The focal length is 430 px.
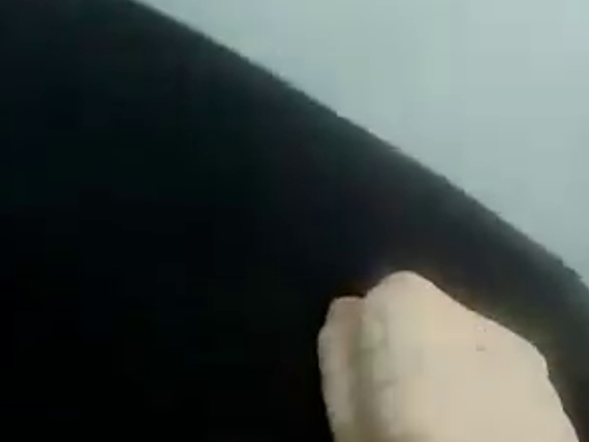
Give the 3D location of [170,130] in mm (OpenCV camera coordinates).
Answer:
(-80, -57, 258)

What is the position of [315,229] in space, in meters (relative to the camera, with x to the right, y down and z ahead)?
(0.014, 0.005, 0.274)

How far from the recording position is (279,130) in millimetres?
349

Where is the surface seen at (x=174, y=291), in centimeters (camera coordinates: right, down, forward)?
(-5.2, 2.8, 17.6)

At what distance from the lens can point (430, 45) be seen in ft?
1.363

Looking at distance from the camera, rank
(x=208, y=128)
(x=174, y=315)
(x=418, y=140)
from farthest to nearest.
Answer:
(x=418, y=140), (x=208, y=128), (x=174, y=315)

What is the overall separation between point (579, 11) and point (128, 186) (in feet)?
1.569

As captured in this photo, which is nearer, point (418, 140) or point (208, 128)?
point (208, 128)

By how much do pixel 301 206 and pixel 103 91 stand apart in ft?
0.503

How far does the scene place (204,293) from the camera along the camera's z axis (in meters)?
0.185

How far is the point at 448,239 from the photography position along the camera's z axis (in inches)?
15.52

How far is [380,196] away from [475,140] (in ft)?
0.691

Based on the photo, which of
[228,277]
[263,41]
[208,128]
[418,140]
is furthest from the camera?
[418,140]

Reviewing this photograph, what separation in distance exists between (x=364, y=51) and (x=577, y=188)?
0.391 meters

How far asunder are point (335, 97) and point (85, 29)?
0.915 feet

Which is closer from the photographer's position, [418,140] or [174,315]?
[174,315]

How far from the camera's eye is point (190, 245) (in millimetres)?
202

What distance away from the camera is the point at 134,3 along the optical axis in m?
0.363

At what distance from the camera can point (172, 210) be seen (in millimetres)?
211

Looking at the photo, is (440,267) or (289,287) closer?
(289,287)

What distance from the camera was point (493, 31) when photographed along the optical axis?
1.306 feet

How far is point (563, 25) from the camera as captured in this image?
38.0cm

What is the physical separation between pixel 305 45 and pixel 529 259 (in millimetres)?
405
